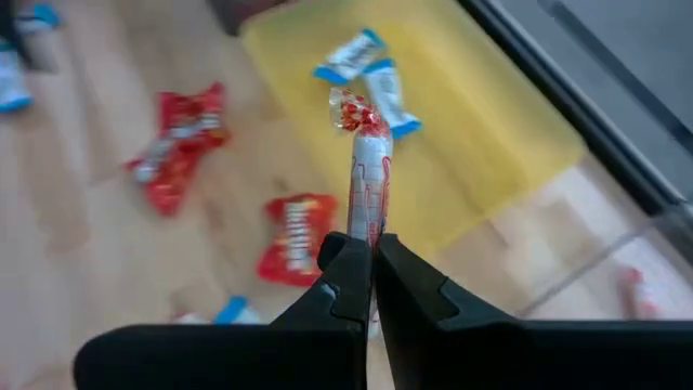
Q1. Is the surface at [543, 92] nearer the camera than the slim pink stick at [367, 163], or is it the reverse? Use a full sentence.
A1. Between the surface at [543, 92] and the slim pink stick at [367, 163], the one that comes first in depth is the slim pink stick at [367, 163].

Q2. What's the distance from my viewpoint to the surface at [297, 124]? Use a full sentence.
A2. In camera coordinates, the surface at [297, 124] has a depth of 35.3 centimetres.

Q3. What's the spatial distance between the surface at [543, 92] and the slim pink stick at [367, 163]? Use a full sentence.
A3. distance from the surface at [543, 92] to the slim pink stick at [367, 163] is roughly 33.7 centimetres

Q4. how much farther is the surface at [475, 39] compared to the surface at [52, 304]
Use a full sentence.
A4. The distance from the camera to the surface at [475, 39] exceeds that to the surface at [52, 304] by 9.1 centimetres.

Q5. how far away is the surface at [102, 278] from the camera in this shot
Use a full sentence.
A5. In this image, the depth of the surface at [102, 278] is roughly 30.0 centimetres.

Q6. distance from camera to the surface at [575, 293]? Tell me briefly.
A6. The depth at the surface at [575, 293] is 29.3 centimetres.

